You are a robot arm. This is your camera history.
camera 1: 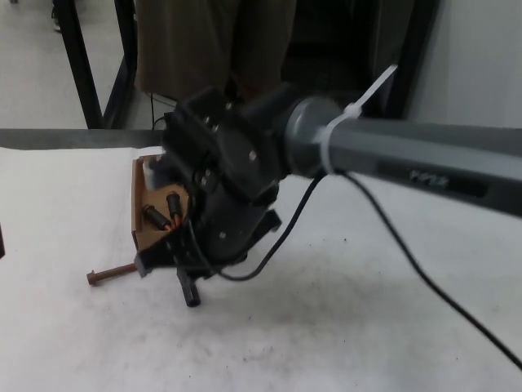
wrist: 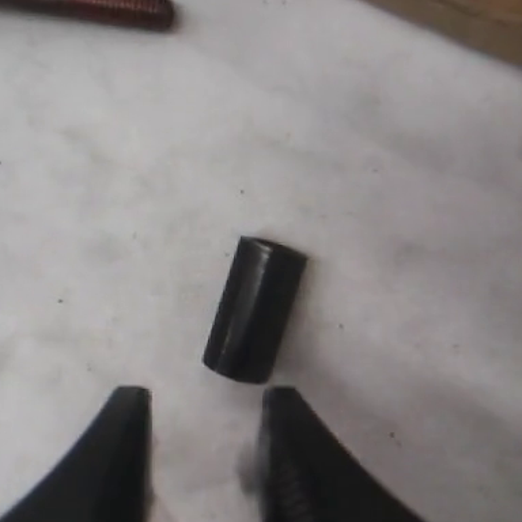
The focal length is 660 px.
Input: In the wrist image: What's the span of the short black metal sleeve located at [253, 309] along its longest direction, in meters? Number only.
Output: 0.035
